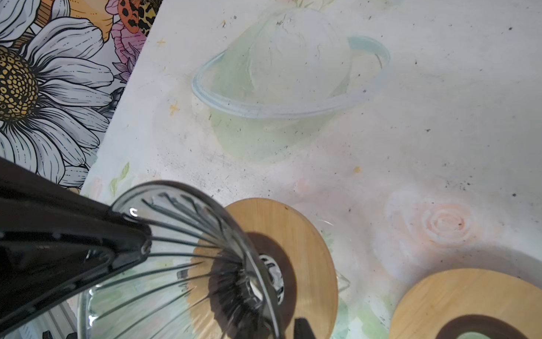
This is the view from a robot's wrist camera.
9.9 inches: is the spot at pixel 140,11 farther than that from the camera? (yes/no) Yes.
Is it the case that the spot at pixel 306,328 is closer to the camera than the spot at pixel 183,56? (yes/no) Yes.
What's the camera's distance to the spot at pixel 292,231? A rough figure will do. Write numbers in words. Five inches.
depth of the spot at pixel 32,16
A rough figure will do. Write numbers in words. Sixteen inches.
camera to the spot at pixel 190,123 longer than camera to the spot at pixel 513,336? (yes/no) Yes.
Please determine how far apart the spot at pixel 513,336 and the spot at pixel 292,231 are. A rough figure will do. Write numbers in words. Six inches.
